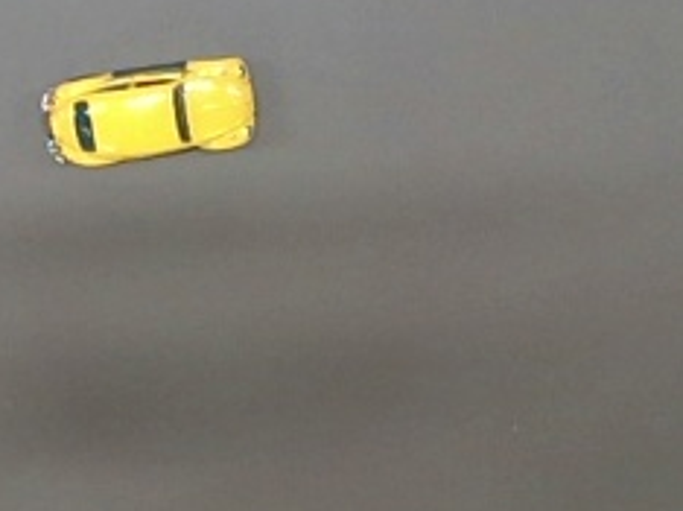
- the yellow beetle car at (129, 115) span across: 1.8 in
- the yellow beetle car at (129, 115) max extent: 4.3 in
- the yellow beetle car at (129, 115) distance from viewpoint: 22.4 in
